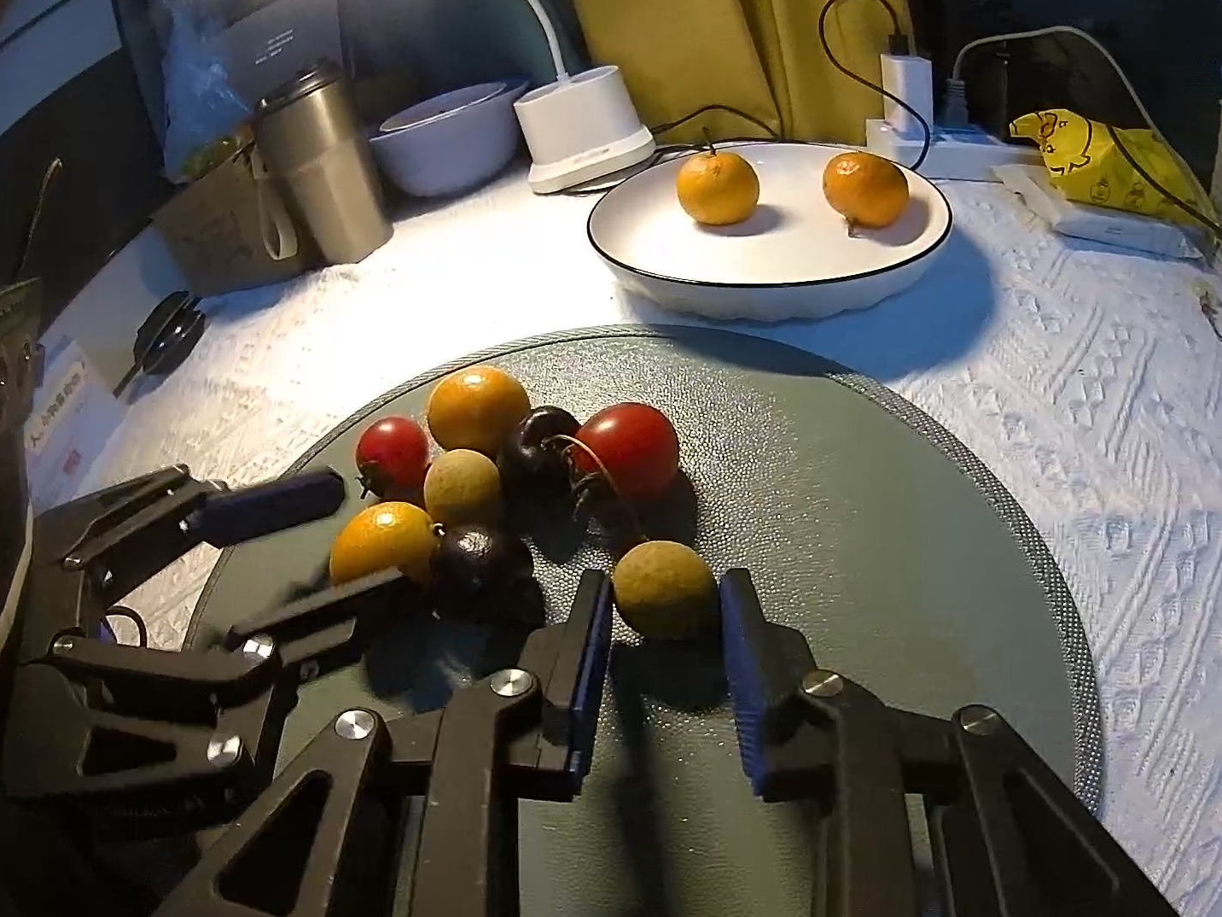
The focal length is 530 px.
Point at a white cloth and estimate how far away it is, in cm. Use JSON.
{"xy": [1104, 355], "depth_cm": 16.2}
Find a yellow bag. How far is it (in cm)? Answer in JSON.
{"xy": [1071, 166], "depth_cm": 20.5}
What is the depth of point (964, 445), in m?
0.15
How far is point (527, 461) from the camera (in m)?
0.15
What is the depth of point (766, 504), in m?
0.15
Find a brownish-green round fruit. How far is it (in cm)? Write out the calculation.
Location: (663, 582)
Opposite edges: (659, 541), (670, 638)
Size in the image = √((670 − 659)² + (638 − 541)²) = 98 px
Actual size ≈ 2.3 cm
Depth = focal length × actual size ÷ size in the image = 530 × 2.3 ÷ 98 = 12.4 cm
